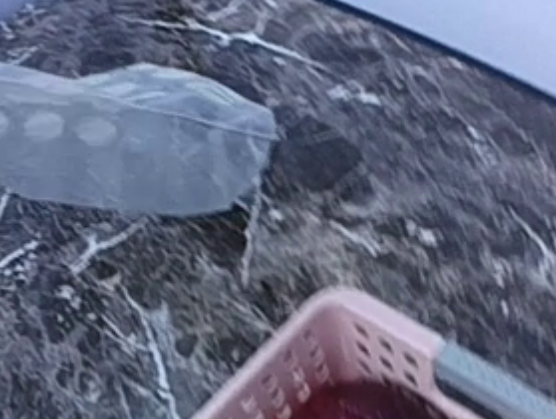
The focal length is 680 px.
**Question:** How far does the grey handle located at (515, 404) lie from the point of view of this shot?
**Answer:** 26.6 cm.

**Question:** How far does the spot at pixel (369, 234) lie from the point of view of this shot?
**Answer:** 45.6 cm.

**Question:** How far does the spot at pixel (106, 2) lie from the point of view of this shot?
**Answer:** 78.5 cm.

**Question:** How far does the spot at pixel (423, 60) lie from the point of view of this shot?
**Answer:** 58.1 cm.

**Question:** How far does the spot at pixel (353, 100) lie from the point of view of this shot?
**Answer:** 56.0 cm.

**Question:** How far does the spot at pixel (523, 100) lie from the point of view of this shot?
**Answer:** 52.4 cm.

